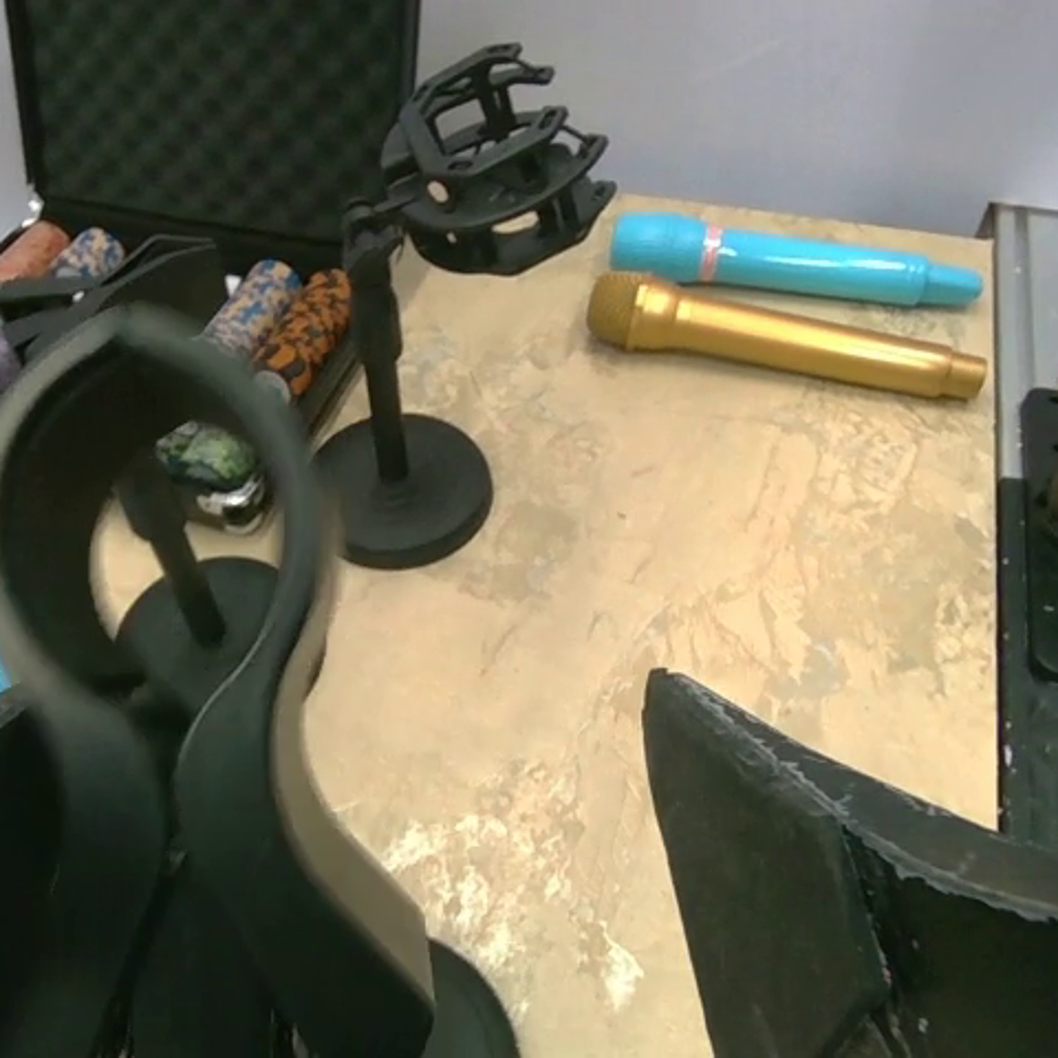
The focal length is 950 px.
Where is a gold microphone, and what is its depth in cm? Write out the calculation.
Location: (649, 318)
Edge pixels: (589, 301), (977, 392)
Size in the image = sqrt((977 - 589)^2 + (392 - 301)^2) = 399 px
True size ≈ 23.5 cm
Distance = focal length * true size / size in the image = 950 * 23.5 / 399 = 56.0 cm
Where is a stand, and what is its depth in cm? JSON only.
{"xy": [402, 463], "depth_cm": 53.1}
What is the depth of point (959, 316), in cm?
61.4
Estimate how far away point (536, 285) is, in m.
0.667
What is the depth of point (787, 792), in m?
0.095
